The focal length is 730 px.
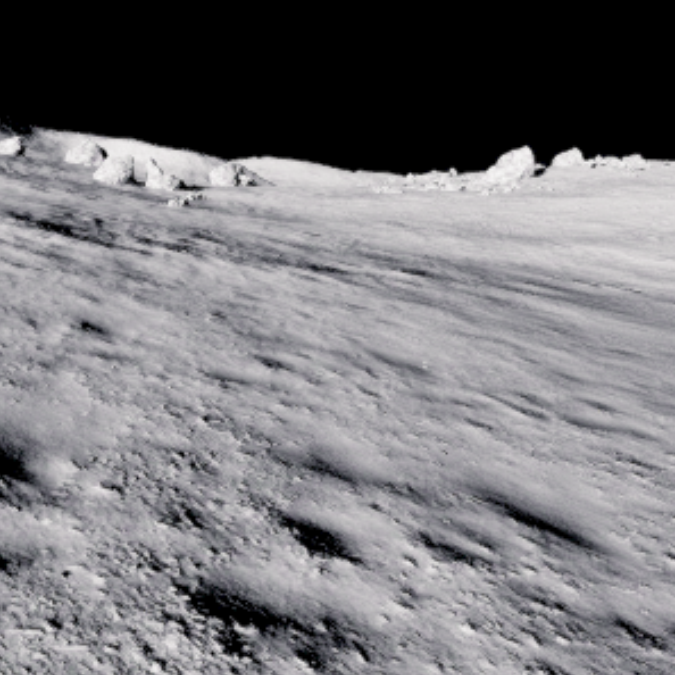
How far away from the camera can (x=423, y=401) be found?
862 cm

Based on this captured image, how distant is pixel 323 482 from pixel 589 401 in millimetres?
5190

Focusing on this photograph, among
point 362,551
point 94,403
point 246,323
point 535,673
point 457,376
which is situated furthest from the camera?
point 246,323

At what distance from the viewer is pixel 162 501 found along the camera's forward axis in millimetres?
5092

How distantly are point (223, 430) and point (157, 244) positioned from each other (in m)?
12.7

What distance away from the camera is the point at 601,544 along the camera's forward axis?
5909mm

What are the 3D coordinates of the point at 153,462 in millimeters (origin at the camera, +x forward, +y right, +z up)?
(5642, -1420, -915)

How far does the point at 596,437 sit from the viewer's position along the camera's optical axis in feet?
27.9

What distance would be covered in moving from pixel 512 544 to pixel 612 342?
32.0ft

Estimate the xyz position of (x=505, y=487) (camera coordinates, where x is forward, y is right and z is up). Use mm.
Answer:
(6615, 1364, -1188)

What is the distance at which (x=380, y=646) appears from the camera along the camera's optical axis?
412cm

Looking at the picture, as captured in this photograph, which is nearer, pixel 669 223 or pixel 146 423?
pixel 146 423

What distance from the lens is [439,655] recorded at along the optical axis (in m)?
4.16

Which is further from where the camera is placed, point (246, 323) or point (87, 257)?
point (87, 257)

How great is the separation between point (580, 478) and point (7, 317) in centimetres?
665

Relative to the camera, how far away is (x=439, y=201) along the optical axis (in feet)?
160

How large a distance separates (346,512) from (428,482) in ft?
3.54

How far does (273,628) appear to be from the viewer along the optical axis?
405 cm

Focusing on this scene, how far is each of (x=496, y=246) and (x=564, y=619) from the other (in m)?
29.2

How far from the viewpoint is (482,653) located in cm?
427

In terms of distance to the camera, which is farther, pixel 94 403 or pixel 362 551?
pixel 94 403

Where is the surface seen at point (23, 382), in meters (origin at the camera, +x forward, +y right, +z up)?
(6.71, -2.96, -0.41)

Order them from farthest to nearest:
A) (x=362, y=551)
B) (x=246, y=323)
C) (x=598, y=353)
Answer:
(x=598, y=353)
(x=246, y=323)
(x=362, y=551)
